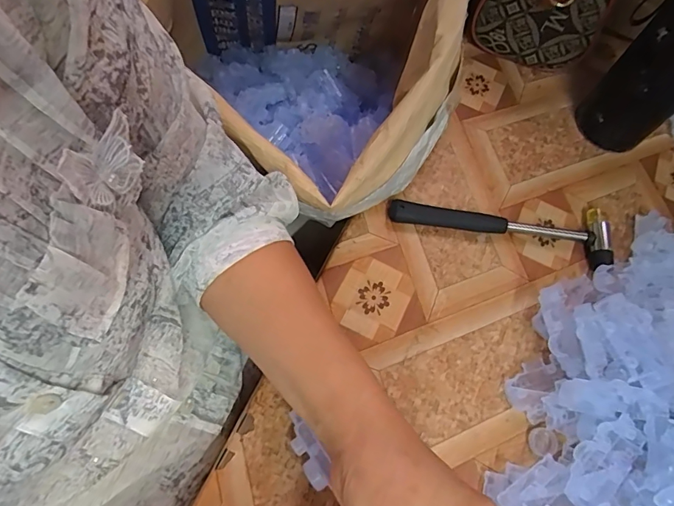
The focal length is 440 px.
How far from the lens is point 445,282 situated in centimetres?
37.8

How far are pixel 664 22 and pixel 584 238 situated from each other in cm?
19.1

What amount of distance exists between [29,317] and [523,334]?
13.15 inches

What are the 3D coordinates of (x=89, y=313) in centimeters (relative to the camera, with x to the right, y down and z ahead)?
(-10.5, 2.5, 20.3)

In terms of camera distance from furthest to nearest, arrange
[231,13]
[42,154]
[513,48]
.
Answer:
[231,13] > [513,48] > [42,154]

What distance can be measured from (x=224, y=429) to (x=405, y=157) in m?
0.261

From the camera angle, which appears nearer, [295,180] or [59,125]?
[59,125]

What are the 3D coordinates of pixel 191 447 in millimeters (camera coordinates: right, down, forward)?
(-106, 144, 345)

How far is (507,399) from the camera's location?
34.1cm

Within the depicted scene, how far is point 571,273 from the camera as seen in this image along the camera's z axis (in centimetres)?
38.7

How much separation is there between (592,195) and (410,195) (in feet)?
0.625

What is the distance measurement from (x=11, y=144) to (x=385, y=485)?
0.204 m

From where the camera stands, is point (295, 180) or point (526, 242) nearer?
point (295, 180)

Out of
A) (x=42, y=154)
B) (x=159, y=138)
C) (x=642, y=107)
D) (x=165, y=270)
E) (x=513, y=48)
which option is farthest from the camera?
(x=513, y=48)

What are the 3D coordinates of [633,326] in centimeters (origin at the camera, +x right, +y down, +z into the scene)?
(22.2, 5.4, 30.9)

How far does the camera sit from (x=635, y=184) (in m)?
0.430

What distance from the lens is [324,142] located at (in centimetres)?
63.3

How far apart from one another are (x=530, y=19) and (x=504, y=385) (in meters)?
0.366

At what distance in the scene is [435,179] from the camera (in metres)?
0.415

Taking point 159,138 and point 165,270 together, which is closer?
point 159,138

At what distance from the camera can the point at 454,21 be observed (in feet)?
1.237

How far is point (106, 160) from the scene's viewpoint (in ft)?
0.690

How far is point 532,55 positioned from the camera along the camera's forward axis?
0.464 m
